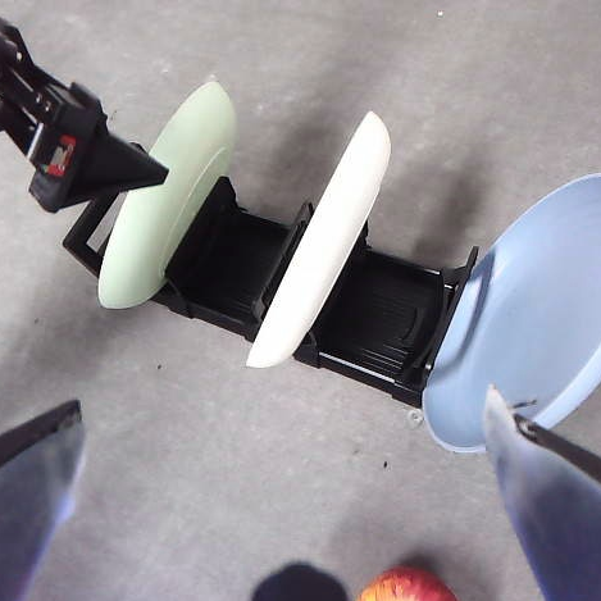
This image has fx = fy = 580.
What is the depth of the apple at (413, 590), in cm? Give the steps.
True size ≈ 5.3 cm
Edges: (363, 590), (450, 590)
Size in pixels = 450 - 363 = 87 px
Distance = focal length × true size / size in pixels = 580 × 5.3 / 87 = 35.3 cm
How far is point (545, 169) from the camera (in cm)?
52.3
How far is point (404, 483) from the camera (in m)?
0.437
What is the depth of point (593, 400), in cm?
43.3
